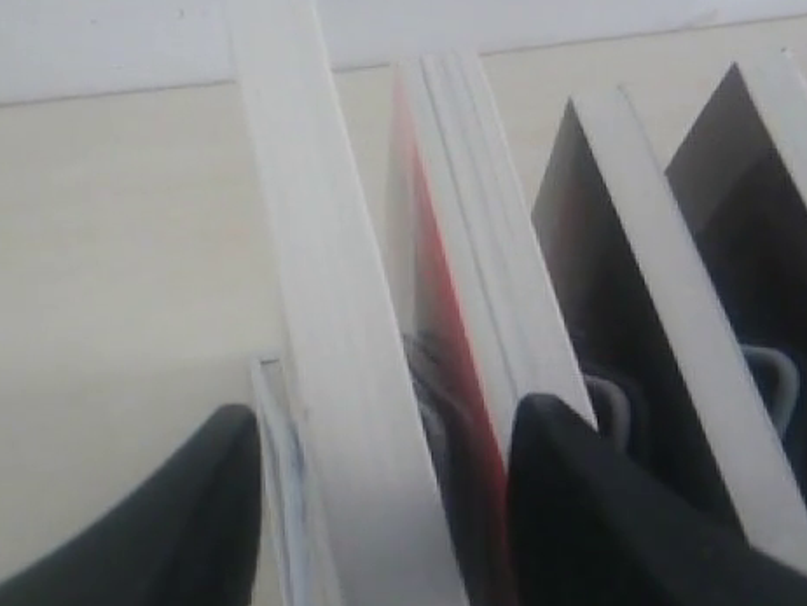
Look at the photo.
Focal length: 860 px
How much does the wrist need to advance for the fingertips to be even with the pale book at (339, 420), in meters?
Around 0.015 meters to go.
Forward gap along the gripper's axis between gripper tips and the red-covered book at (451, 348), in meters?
Roughly 0.035 meters ahead of the tips.
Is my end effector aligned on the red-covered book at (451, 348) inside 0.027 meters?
Yep.
